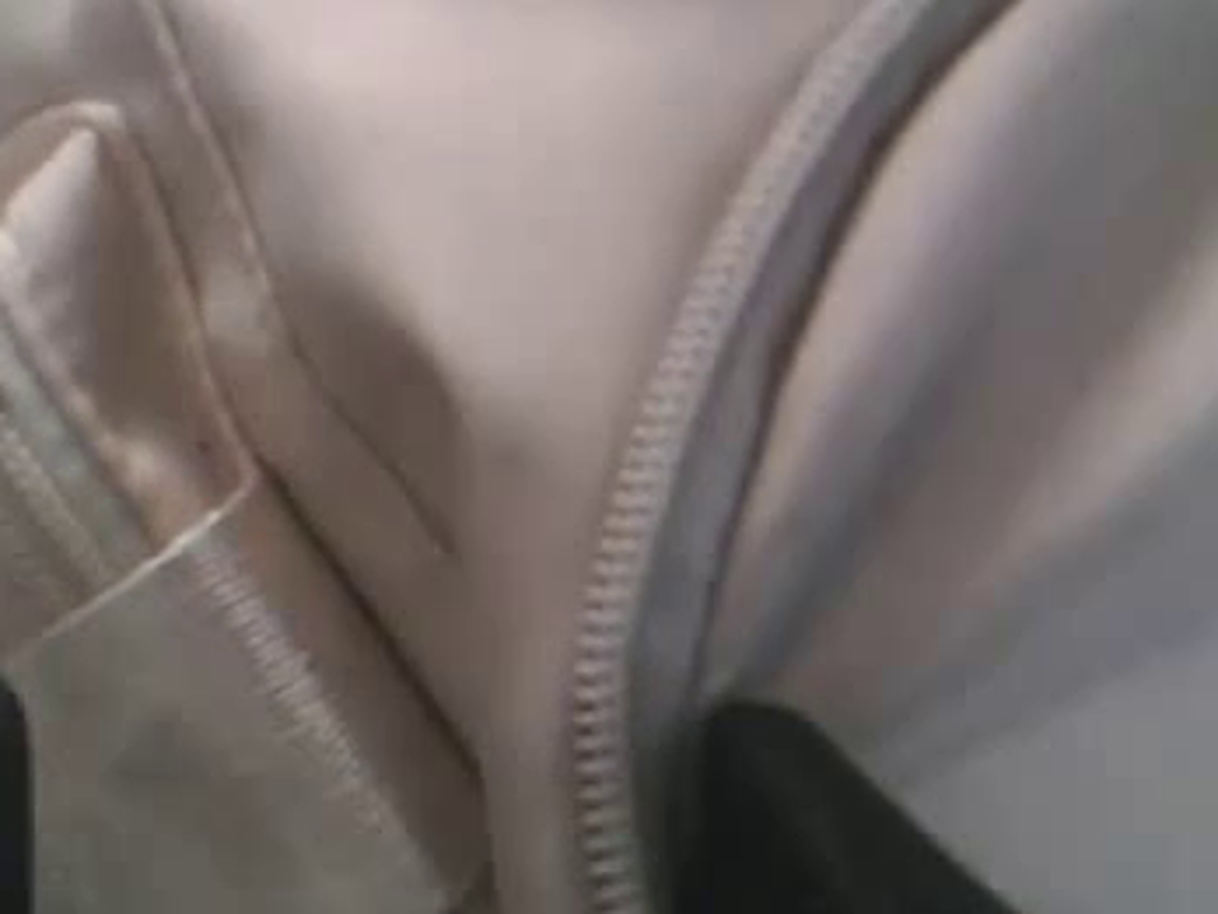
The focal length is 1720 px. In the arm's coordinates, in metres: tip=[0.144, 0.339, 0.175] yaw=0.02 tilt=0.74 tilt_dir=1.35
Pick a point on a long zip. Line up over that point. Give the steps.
Long zip: at (659, 481)
Where the gripper would land: (361, 828)
Offset right in the image ≈ 0.014 m
Offset up in the image ≈ 0.021 m
Image right, in the arm's axes = (cos(yaw), sin(yaw)) = (cos(0.02), sin(0.02)) = (1.000, 0.020)
Image up, in the arm's axes = (-sin(yaw), cos(yaw)) = (-0.020, 1.000)
Move = offset right × image right + offset up × image up = 0.014 × (1.000, 0.020) + 0.021 × (-0.020, 1.000) = (0.014, 0.021) m
New position = tip + move = (0.144, 0.339) + (0.014, 0.021) = (0.158, 0.360) m
Distance to move = √(0.014² + 0.021²) = 0.025 m
Lined up before the move (within 0.02 m)? 0.025 ≥ 0.02, so no
